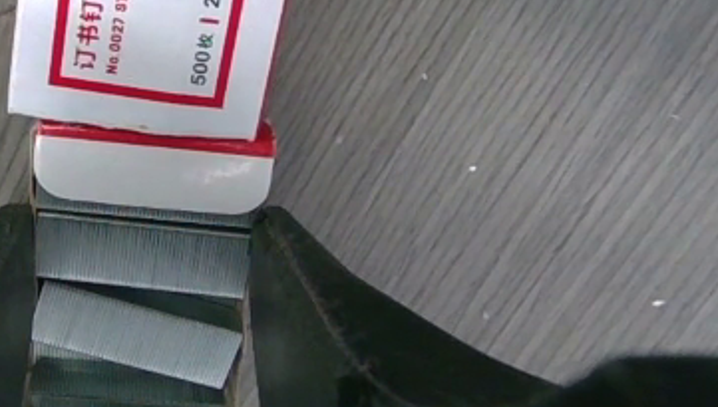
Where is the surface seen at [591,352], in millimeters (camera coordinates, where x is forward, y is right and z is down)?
(192, 45, 29)

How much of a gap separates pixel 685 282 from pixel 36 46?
135 millimetres

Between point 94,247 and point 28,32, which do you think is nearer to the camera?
point 28,32

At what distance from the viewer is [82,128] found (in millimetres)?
126

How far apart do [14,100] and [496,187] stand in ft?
0.290

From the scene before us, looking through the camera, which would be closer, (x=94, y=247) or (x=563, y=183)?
(x=94, y=247)

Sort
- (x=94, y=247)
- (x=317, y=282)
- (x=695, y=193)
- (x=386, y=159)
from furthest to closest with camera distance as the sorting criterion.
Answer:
1. (x=695, y=193)
2. (x=386, y=159)
3. (x=94, y=247)
4. (x=317, y=282)

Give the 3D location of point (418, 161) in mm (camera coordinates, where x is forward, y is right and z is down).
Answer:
(160, 10, -8)

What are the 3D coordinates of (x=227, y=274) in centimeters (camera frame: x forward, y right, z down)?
(14.5, -2.2, 1.2)

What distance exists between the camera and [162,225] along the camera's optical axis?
5.46 inches

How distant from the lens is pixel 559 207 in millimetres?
173

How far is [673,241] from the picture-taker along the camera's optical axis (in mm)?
184

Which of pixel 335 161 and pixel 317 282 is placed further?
pixel 335 161

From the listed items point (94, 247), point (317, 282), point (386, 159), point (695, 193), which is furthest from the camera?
point (695, 193)

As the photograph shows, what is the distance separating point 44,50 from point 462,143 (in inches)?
3.00

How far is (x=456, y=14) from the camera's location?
0.148 metres

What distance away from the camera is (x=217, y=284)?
145 mm

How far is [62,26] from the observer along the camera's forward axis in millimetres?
117

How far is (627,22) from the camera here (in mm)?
158

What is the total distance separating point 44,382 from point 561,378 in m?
0.106

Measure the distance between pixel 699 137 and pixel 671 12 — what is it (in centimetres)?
2.6

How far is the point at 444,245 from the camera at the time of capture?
0.169 meters

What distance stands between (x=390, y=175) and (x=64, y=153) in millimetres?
60
